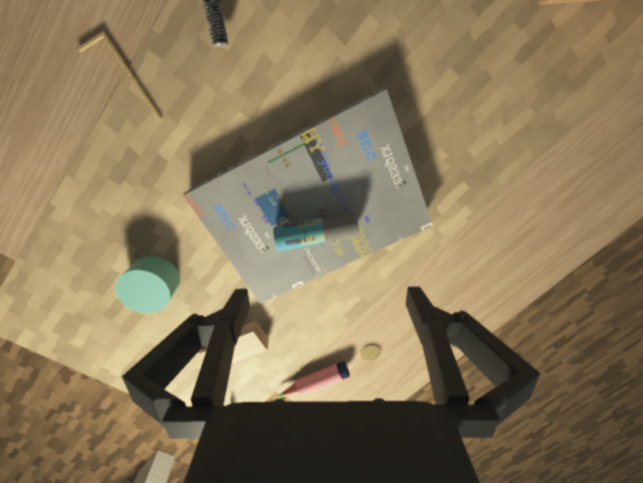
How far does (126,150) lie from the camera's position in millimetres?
243

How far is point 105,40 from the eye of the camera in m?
0.209

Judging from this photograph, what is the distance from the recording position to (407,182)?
0.823 feet

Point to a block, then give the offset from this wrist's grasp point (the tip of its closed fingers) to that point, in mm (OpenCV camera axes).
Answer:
(248, 342), offset (-80, 73, 135)

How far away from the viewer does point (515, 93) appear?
0.245m

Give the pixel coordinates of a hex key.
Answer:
(123, 63)

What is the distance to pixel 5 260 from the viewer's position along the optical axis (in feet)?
3.207

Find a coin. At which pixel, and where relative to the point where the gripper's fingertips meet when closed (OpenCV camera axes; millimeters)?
(370, 352), offset (54, 99, 176)

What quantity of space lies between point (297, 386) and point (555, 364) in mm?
1559

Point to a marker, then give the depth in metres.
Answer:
(317, 379), 0.347 metres

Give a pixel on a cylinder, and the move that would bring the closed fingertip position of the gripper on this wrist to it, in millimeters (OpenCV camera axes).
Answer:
(148, 285), offset (-159, 6, 89)

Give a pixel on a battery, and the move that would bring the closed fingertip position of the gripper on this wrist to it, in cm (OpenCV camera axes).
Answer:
(315, 231), offset (-0.8, -4.1, 6.4)

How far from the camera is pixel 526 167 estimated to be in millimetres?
272

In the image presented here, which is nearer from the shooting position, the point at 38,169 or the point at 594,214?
the point at 38,169

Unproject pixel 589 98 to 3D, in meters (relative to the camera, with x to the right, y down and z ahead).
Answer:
(0.226, -0.121, 0.250)

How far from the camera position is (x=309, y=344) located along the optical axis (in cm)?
34.3

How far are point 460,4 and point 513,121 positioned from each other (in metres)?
0.101

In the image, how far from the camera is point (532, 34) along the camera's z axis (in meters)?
0.228

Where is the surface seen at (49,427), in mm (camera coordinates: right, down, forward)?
(-1205, 822, 1317)

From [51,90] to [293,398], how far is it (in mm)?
390

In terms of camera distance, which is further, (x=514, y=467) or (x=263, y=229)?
(x=514, y=467)

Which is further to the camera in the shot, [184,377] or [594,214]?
[184,377]

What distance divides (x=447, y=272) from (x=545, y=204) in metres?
0.112
